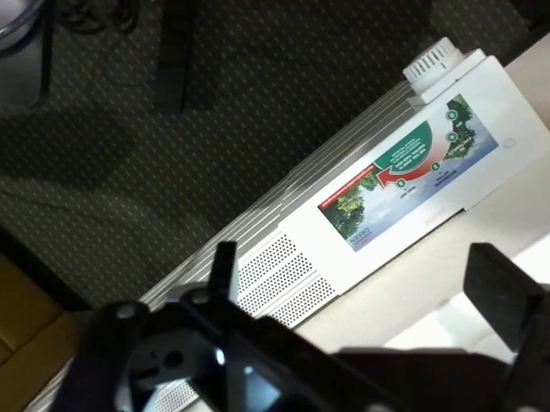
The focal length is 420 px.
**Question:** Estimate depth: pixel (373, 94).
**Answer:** 108 centimetres

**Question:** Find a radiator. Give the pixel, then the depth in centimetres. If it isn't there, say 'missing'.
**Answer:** (305, 246), 52 centimetres

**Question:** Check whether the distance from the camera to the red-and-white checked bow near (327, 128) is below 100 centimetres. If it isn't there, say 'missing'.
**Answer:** missing

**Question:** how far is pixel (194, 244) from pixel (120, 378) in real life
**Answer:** 115 centimetres

